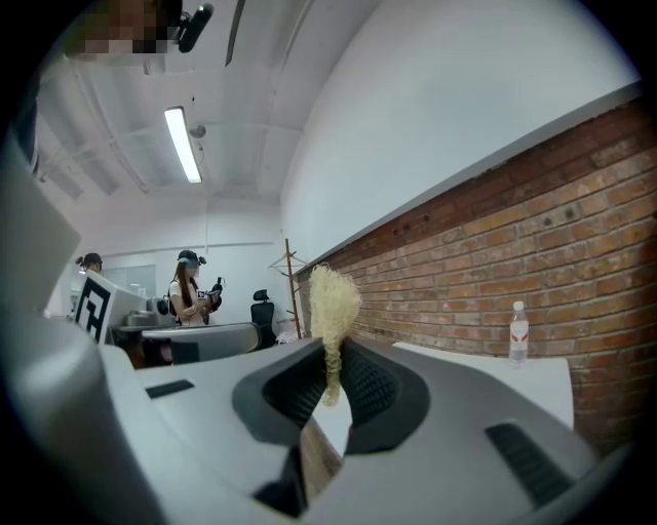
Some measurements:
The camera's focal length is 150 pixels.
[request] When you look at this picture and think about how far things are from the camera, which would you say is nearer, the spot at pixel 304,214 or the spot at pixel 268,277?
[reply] When the spot at pixel 304,214 and the spot at pixel 268,277 are compared by distance to the camera, the closer is the spot at pixel 304,214.
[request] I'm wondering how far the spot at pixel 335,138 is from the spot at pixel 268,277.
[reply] The Euclidean distance from the spot at pixel 268,277 to the spot at pixel 335,138 measures 2.5 meters.
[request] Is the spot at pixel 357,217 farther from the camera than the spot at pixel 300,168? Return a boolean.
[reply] False
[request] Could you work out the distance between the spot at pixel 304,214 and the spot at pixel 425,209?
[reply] The Euclidean distance from the spot at pixel 304,214 to the spot at pixel 425,209 measures 1.4 meters.
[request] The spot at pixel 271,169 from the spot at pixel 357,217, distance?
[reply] As the crow flies, the spot at pixel 271,169 to the spot at pixel 357,217 is 2.3 meters.
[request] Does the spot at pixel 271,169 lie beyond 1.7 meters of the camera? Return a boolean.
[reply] True
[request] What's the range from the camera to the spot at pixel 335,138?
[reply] From the look of it, the spot at pixel 335,138 is 1.0 meters from the camera.
